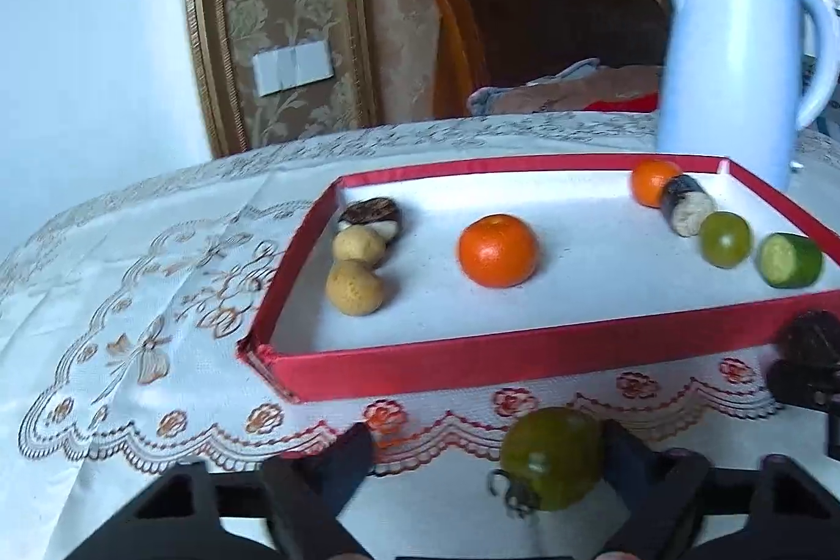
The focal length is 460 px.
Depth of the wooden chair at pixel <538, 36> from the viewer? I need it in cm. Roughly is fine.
125 cm
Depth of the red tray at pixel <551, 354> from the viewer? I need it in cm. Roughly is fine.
18 cm
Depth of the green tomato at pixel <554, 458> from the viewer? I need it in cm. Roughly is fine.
13 cm
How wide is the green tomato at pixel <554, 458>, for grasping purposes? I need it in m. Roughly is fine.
0.03 m
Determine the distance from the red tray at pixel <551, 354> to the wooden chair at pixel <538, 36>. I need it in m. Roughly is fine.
1.42 m
